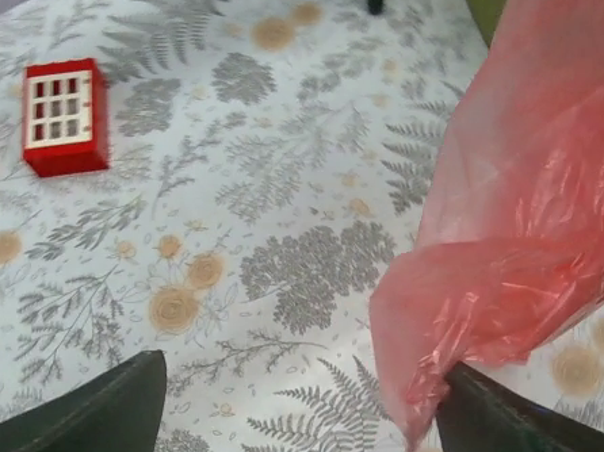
### The small red box near (65, 119) doesn't move. Which way, right or left, does the red trash bag near (595, 140) need to travel in the image to reach it?
left

### In terms of width, is the small red box near (65, 119) larger than 0.04 m?
Yes

### camera-relative depth of the red trash bag near (595, 140) versus the small red box near (65, 119): farther or closer?
closer

